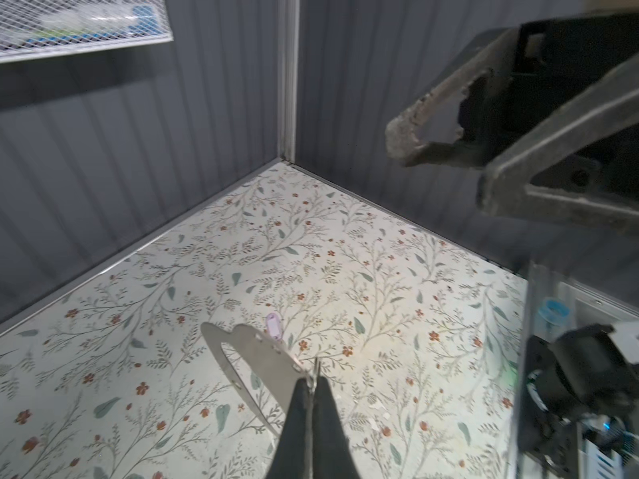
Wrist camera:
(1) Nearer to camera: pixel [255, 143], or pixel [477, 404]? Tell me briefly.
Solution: Checking pixel [255, 143] against pixel [477, 404], the one with less depth is pixel [477, 404].
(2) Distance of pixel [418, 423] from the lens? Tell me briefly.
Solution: Relative to the camera, pixel [418, 423] sits at a depth of 39.5 cm.
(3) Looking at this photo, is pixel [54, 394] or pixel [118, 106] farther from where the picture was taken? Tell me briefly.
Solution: Between pixel [118, 106] and pixel [54, 394], the one that lies farther from the camera is pixel [118, 106].
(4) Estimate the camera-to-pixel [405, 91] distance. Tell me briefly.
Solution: Relative to the camera, pixel [405, 91] sits at a depth of 61.2 cm.
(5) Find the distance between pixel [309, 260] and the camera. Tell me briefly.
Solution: Relative to the camera, pixel [309, 260] sits at a depth of 58.0 cm.
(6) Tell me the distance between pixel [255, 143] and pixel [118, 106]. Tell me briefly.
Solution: A string stretched from pixel [255, 143] to pixel [118, 106] would measure 36.7 cm.
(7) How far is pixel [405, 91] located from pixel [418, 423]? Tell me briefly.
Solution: The segment joining pixel [405, 91] and pixel [418, 423] has a length of 60.4 cm.
